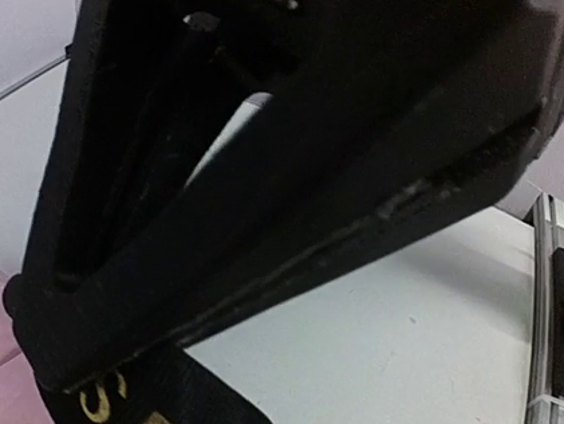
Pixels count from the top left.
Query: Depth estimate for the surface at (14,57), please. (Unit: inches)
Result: Roughly 22.4 inches from the viewpoint.
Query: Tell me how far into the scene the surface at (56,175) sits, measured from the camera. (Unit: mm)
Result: It's roughly 60 millimetres from the lens.
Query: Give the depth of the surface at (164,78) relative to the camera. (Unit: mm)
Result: About 68 millimetres.
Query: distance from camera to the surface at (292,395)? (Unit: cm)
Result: It's 32.2 centimetres away.
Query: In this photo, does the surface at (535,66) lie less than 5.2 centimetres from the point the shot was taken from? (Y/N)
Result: Y
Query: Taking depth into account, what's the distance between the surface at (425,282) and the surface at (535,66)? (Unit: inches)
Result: The distance is about 16.4 inches.
